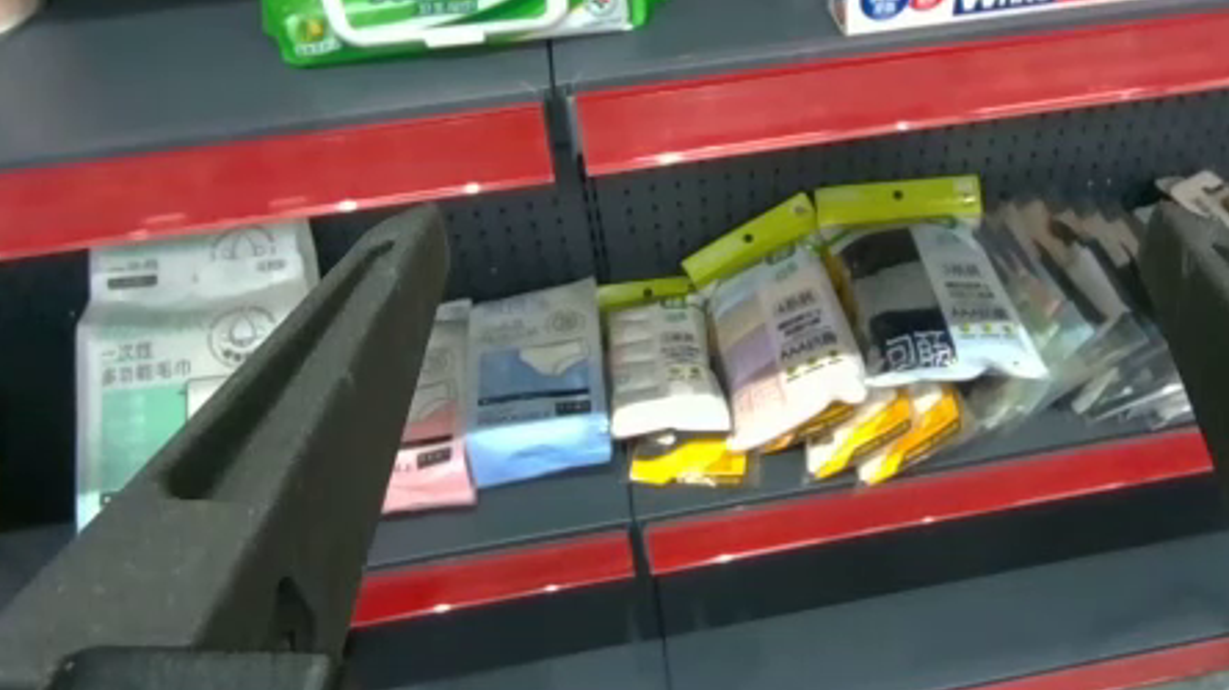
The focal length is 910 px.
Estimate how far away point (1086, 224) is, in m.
0.867
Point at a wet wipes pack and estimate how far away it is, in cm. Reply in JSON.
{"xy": [539, 420], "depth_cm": 74.0}
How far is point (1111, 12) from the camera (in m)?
0.460
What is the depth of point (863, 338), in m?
0.737
